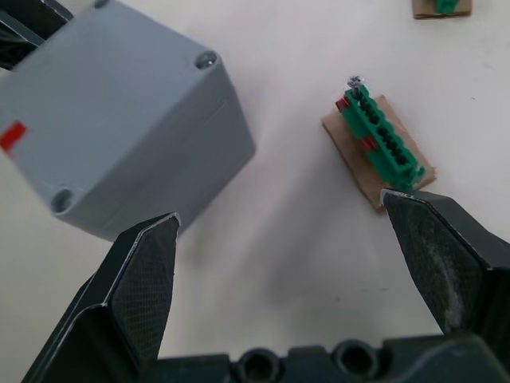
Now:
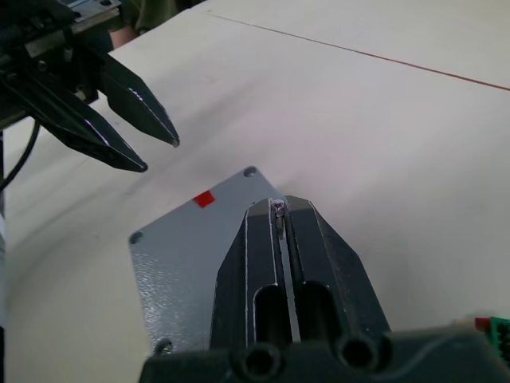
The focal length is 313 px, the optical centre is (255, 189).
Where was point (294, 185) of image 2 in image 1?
[195, 13]
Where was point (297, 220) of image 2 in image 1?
on the gripper
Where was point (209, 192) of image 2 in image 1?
moved
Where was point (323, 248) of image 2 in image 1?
on the gripper
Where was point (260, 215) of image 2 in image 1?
on the gripper
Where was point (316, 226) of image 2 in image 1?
on the gripper
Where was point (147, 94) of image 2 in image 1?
out of view
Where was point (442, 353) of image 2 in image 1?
on the gripper
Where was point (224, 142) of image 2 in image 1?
out of view
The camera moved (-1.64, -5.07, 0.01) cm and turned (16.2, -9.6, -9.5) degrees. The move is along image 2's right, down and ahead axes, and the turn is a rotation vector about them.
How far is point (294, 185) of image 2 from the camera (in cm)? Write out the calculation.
Same point in image 1: (195, 13)
Lens distortion: small
With the camera's turn undone = (195, 13) rotated by (-16.2, 9.6, 9.5) degrees = (271, 115)
Disparity in y = 115 − 185 = -70 px
Pixels from centre = 115 − 189 = -74 px
Depth = (focal length × move down − pixels from centre × move ahead) ÷ disparity = (313 × (-5.07) − (-74) × 0.01) ÷ (-70) = (-1586.91 − (-0.74)) ÷ (-70) = -1586.17 ÷ (-70) = 22.7 cm
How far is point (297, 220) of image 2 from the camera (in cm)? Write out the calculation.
Same point in image 1: it moves with the camera, so can't triangulate
Estimated depth ≈ 8.0 cm
